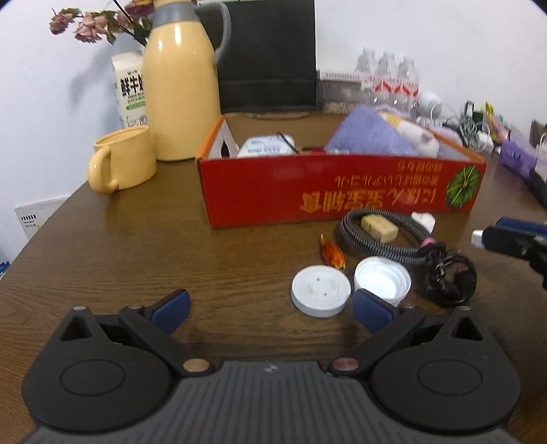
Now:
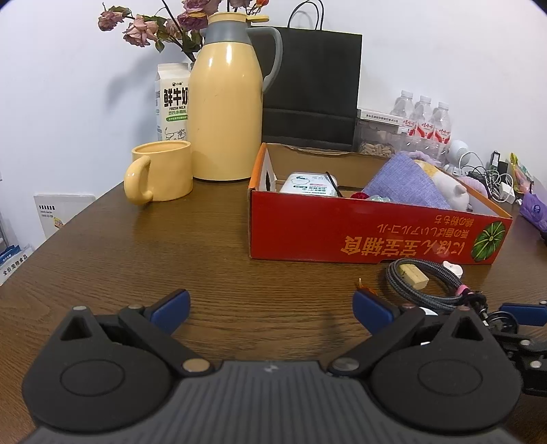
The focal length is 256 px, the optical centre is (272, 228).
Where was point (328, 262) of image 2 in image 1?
[290, 223]
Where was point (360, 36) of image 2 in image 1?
out of view
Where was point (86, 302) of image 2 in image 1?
[63, 296]
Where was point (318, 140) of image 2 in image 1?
[280, 106]
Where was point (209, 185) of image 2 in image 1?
[173, 164]
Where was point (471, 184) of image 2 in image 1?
[443, 133]
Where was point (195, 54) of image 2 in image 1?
[147, 40]
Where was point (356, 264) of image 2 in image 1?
[319, 221]
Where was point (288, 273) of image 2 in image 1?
[249, 237]
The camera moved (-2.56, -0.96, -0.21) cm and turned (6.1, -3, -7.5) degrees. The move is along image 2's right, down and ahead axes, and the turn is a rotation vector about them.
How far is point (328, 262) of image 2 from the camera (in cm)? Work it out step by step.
In image 1: (290, 223)
Lens distortion: small
With the camera's turn undone = (290, 223) rotated by (-6.1, 3, 7.5) degrees = (302, 254)
Disparity in x = 302 - 328 = -26 px
Pixels from centre = 302 - 272 = 30 px
Depth = (focal length * move right - pixels from centre * move ahead) / disparity = (256 * (-2.56) - 30 * (-0.21)) / (-26) = (-655.36 - (-6.3)) / (-26) = -649.06 / (-26) = 25.0 cm
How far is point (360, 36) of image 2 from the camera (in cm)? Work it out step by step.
In image 1: out of view, so can't triangulate
Depth: about 40.1 cm
